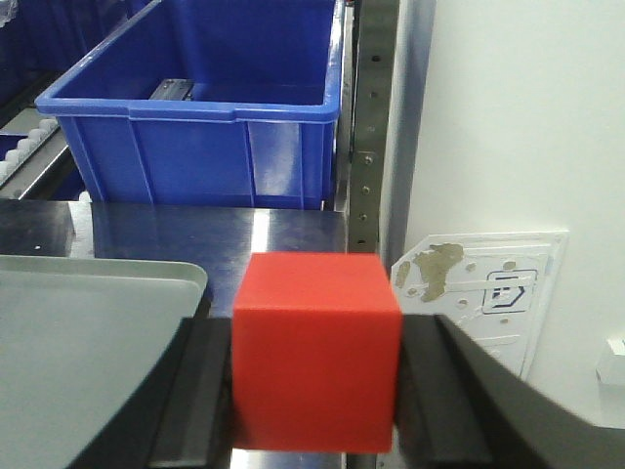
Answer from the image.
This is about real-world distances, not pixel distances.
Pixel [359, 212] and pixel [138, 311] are 15.6 inches apart.
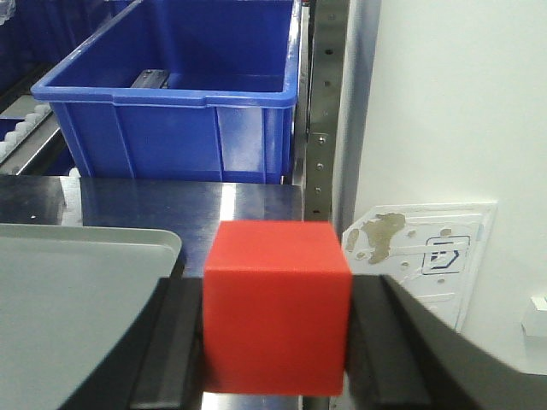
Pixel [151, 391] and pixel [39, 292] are 16.0 inches apart.
